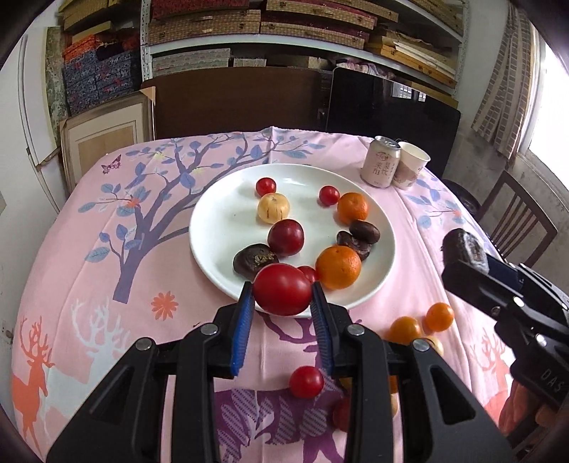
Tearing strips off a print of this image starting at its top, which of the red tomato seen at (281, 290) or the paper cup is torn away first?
the paper cup
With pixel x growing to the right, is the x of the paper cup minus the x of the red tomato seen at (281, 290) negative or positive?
positive
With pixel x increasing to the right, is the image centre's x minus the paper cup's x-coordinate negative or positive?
negative
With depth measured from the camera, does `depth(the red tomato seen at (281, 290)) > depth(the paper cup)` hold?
no
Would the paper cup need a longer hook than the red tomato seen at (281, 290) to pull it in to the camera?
yes
